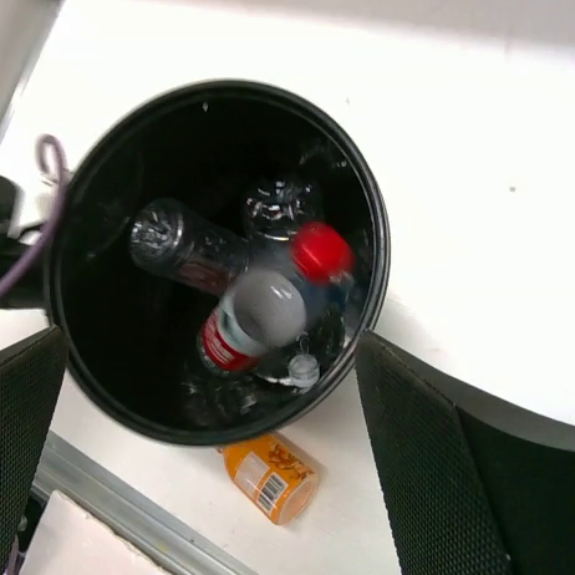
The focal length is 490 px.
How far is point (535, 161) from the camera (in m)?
0.49
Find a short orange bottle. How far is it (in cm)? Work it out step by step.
Position in the image: (271, 476)
Opposite edges: (246, 495), (289, 452)
Size in the image = sqrt((289 - 246)**2 + (495 - 452)**2) = 61 px
True size ~ 6.0 cm
Distance = focal length * true size / size in the image = 490 * 6.0 / 61 = 48.2 cm
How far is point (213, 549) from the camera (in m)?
0.55
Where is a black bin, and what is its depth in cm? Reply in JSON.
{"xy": [194, 146], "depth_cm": 38.4}
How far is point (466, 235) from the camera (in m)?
0.50
